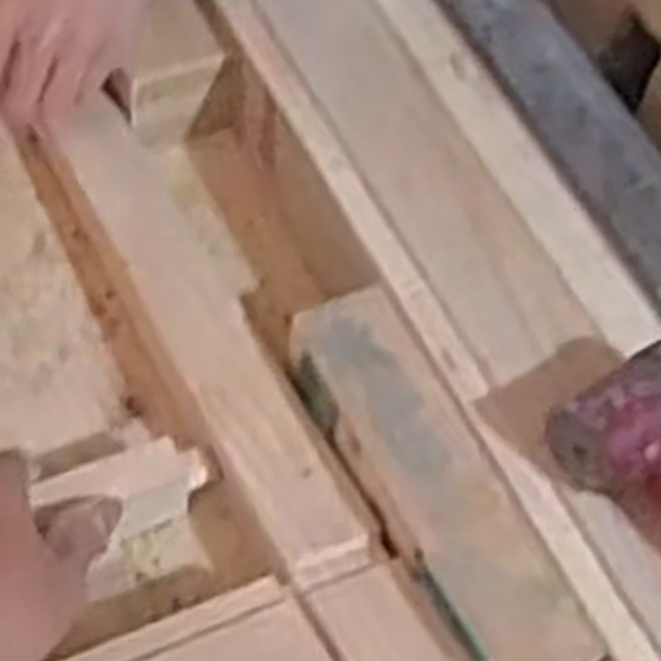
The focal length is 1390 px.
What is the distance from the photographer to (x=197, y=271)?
0.737 metres

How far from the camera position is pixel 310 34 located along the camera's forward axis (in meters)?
0.779

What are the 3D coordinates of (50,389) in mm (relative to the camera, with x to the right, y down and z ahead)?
(-148, 31, 727)

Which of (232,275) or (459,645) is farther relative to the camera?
(232,275)

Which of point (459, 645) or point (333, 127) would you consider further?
point (333, 127)

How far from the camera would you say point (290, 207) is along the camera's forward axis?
795 mm

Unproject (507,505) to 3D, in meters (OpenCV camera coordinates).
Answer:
(0.078, 0.078, 0.632)

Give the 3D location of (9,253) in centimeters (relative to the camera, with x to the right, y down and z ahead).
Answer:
(-18.0, -4.4, 77.0)

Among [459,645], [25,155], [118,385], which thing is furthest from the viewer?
[25,155]

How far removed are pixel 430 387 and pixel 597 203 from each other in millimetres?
135

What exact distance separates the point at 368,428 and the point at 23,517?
0.541 feet

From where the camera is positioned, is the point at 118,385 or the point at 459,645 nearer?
the point at 459,645

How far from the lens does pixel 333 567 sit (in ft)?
2.074

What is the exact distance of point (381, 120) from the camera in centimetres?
74.8

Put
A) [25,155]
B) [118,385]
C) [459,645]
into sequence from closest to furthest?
[459,645] → [118,385] → [25,155]

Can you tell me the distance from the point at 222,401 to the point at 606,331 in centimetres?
18.8

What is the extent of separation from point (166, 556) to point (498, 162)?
10.49 inches

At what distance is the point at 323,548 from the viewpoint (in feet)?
2.095

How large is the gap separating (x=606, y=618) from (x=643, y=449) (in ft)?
0.242

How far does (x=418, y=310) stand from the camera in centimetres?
68.2

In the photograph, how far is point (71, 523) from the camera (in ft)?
1.998

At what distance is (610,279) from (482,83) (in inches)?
5.45

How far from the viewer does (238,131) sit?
80.3 cm
